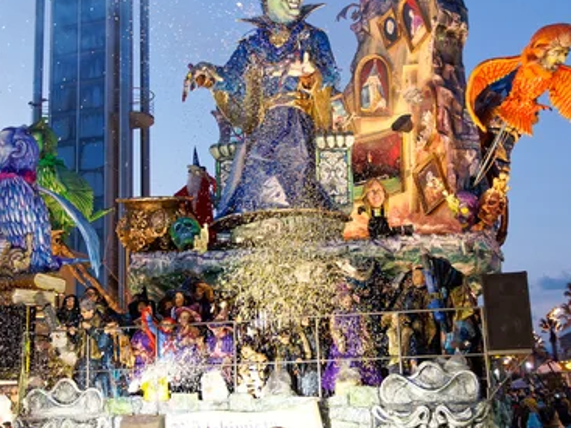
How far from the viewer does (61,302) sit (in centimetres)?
1195

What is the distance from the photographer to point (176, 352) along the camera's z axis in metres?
11.3

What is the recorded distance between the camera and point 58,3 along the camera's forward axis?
162ft

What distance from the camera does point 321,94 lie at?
1560cm

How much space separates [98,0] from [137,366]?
41252 millimetres

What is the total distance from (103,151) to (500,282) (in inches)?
1523

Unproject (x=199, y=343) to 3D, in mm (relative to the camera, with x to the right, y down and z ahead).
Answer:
(-1317, 1990, 11410)

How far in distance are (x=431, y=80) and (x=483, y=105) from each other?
1.90 meters

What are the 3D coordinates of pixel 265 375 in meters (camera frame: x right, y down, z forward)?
(-0.33, 2.61, 11.94)

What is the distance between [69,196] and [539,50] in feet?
47.8

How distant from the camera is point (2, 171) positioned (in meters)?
12.2

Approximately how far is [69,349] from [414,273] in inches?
217

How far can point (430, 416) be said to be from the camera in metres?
9.41

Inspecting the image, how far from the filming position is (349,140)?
1585cm

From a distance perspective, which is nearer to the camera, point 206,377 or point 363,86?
point 206,377

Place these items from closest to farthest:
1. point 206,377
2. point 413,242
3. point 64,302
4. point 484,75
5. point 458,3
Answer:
1. point 206,377
2. point 64,302
3. point 413,242
4. point 484,75
5. point 458,3

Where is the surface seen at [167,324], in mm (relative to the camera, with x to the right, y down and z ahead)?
(-1838, 1719, 11522)

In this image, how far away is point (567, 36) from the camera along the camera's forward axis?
18310 mm

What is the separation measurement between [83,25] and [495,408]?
44210mm

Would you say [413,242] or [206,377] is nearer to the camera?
[206,377]

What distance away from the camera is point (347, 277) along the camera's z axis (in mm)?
14458

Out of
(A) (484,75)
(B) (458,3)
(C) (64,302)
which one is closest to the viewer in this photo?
(C) (64,302)
